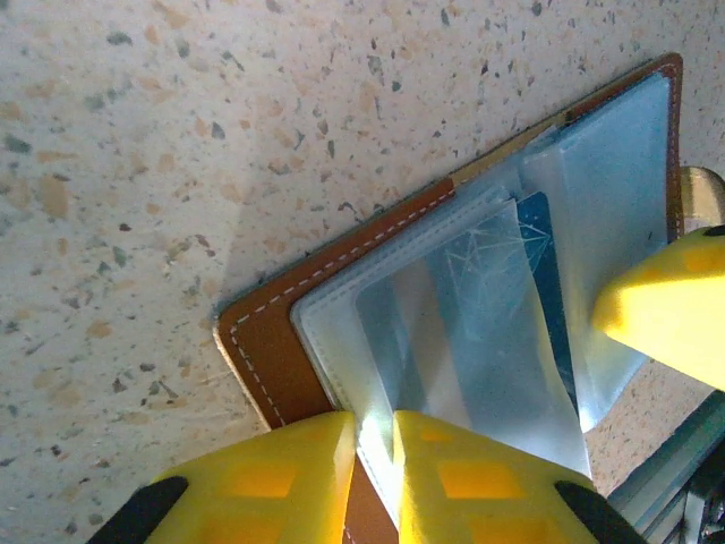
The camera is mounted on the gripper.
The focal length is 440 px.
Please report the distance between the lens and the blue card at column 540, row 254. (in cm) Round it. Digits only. 11
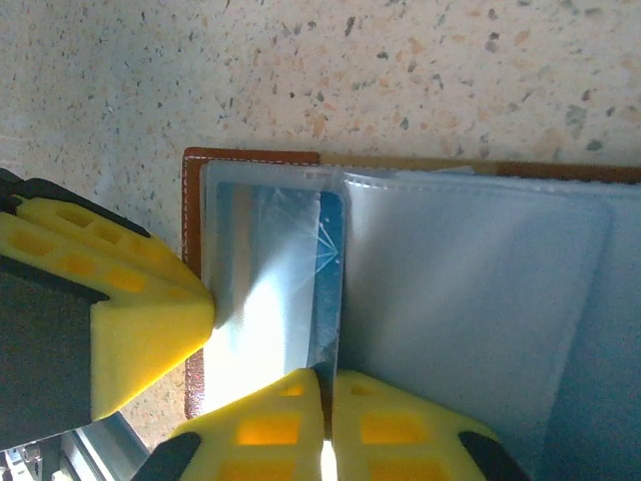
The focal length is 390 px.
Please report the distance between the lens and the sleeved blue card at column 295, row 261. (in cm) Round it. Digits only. 10
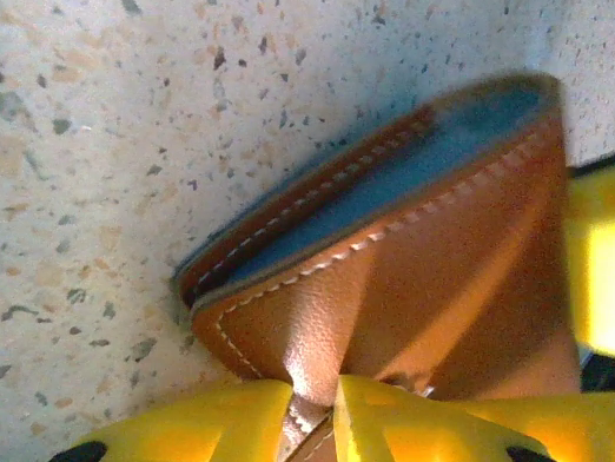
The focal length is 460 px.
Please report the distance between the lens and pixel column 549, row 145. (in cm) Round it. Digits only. 8
